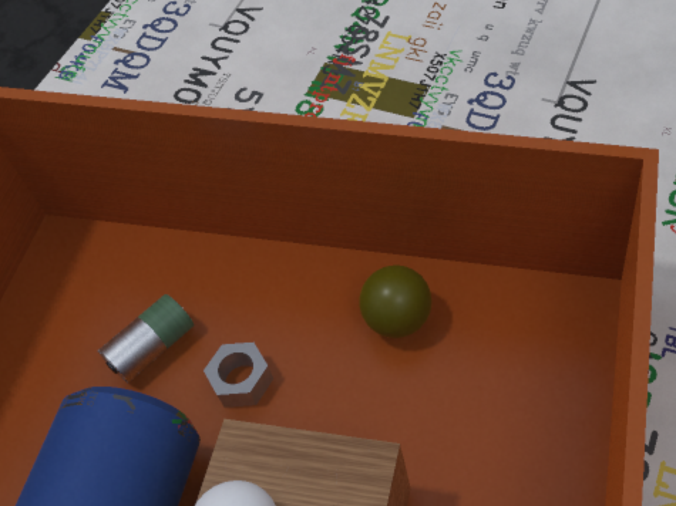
Q1. What depth would a depth sensor at the camera report for the block near <319, 493>?
Options: 997 millimeters | 1486 millimeters | 669 millimeters | 449 millimeters
A1. 449 millimeters

Q2. What depth would a depth sensor at the camera report for the nut near <235, 360>?
Options: 288 millimeters | 558 millimeters | 1082 millimeters
A2. 558 millimeters

Q3. What depth would a depth sensor at the camera report for the spot at <400, 370>?
Options: 1191 millimeters | 251 millimeters | 2595 millimeters | 546 millimeters
A3. 546 millimeters

Q4. What depth would a depth sensor at the camera report for the spot at <538, 483>?
Options: 495 millimeters | 829 millimeters
A4. 495 millimeters

